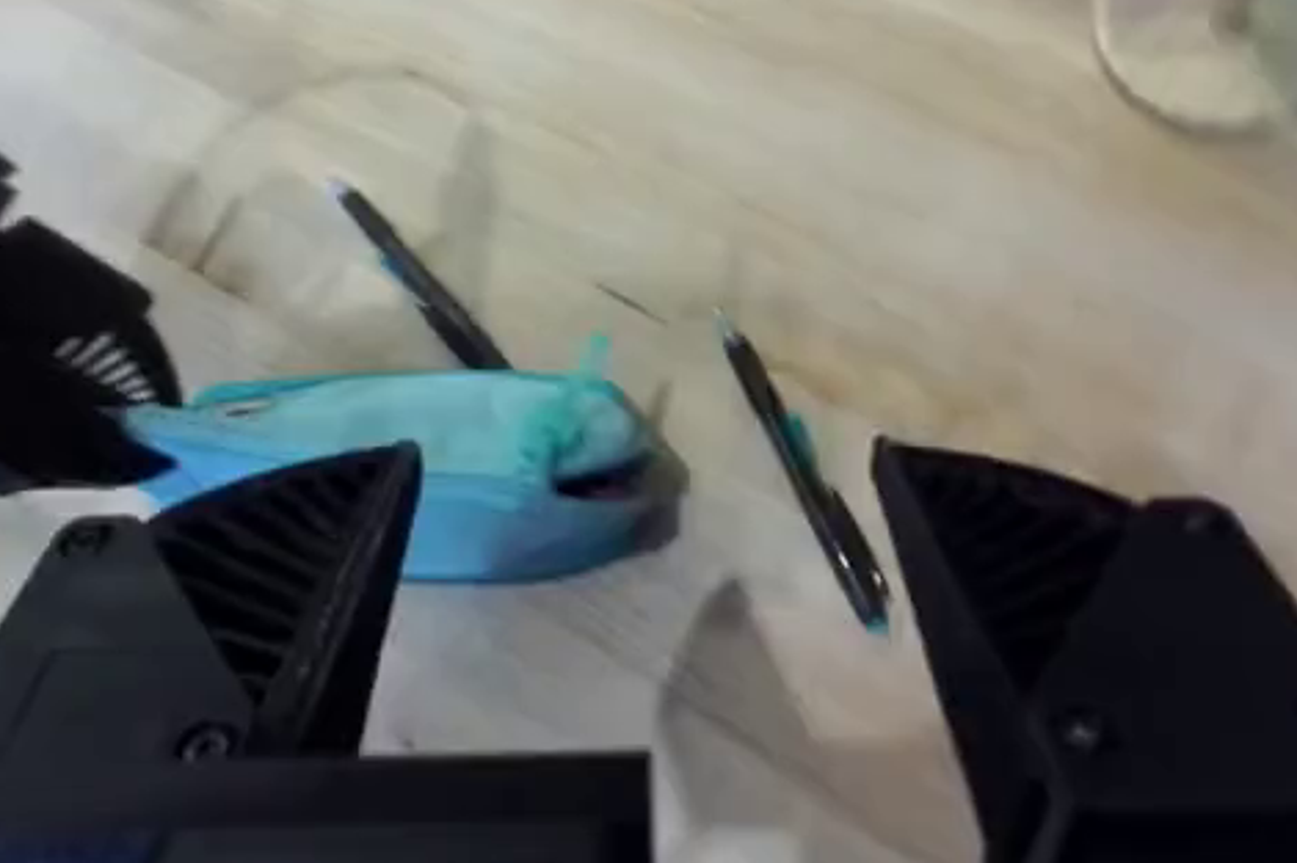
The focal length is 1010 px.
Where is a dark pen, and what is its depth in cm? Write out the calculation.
Position in the image: (848, 552)
Edge pixels: (735, 328), (884, 626)
Size in the image = √((884 - 735)² + (626 - 328)²) = 333 px
Physical size ≈ 13.6 cm
Distance from the camera = focal length × physical size / size in the image = 1010 × 13.6 / 333 = 41.2 cm
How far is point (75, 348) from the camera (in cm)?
37.2
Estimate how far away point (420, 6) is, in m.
0.53
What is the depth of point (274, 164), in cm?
52.5
